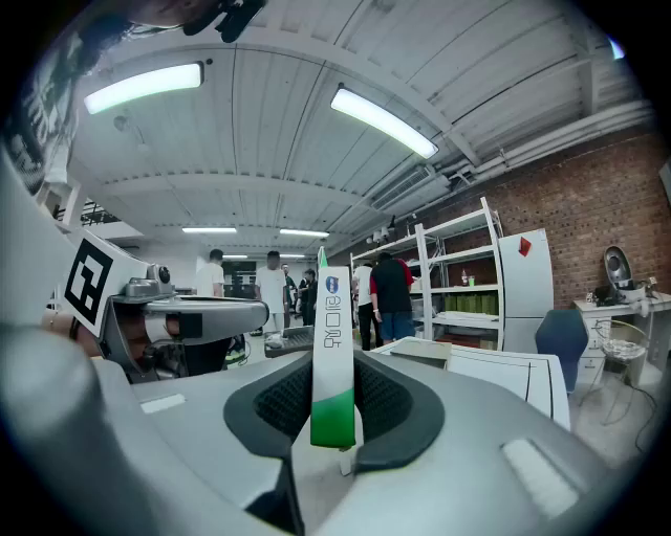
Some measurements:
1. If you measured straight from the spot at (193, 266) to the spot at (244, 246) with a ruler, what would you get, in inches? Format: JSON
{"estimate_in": 71.3}
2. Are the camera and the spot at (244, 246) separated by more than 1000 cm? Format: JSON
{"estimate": false}
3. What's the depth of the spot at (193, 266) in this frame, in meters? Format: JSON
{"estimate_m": 3.827}
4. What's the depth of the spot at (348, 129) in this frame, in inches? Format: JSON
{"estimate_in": 57.0}
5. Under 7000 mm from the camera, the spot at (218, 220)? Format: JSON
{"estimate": true}
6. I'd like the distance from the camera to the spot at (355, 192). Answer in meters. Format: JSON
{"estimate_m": 2.775}
